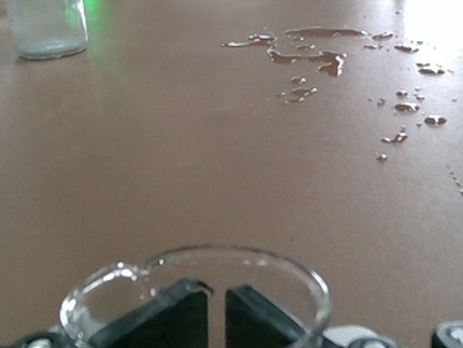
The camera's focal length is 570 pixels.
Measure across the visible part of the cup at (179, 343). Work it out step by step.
True size ≈ 4.6 cm
Edges: (68, 343), (320, 343)
Size in pixels = 320 - 68 = 252 px
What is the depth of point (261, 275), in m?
0.149
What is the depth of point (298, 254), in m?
0.229
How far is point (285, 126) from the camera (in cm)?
35.8
